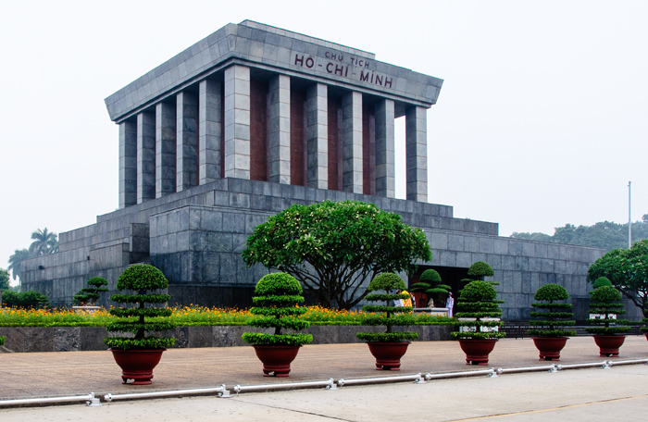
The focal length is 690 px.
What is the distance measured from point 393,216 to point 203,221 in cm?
838

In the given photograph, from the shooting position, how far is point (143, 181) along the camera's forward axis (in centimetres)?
4728

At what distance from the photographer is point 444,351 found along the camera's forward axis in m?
22.0

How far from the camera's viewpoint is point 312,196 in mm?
39000

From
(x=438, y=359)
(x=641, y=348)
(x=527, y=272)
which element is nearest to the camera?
(x=438, y=359)

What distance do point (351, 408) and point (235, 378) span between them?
3914mm

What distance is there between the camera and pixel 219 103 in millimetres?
41188

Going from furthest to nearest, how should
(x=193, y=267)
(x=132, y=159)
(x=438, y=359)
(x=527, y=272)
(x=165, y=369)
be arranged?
(x=132, y=159) → (x=527, y=272) → (x=193, y=267) → (x=438, y=359) → (x=165, y=369)

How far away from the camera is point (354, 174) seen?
142ft

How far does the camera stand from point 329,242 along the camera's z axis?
27266 mm

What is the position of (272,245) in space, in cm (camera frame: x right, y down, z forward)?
(-212, 143, 2852)

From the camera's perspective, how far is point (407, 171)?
4728 cm

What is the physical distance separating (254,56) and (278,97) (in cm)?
276

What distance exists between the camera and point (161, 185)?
146ft

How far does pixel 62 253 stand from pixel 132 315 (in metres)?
32.1

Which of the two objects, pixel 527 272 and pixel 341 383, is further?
pixel 527 272

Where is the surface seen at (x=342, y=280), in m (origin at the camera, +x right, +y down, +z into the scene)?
(0.84, 3.26, 32.19)

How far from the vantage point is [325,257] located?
2711cm

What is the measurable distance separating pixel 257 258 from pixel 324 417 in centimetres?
1942

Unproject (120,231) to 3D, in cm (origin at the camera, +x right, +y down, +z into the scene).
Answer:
(-1175, 120, 3991)

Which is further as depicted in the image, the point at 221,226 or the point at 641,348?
the point at 221,226

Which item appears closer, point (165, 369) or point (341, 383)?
point (341, 383)

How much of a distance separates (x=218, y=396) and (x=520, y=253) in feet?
111
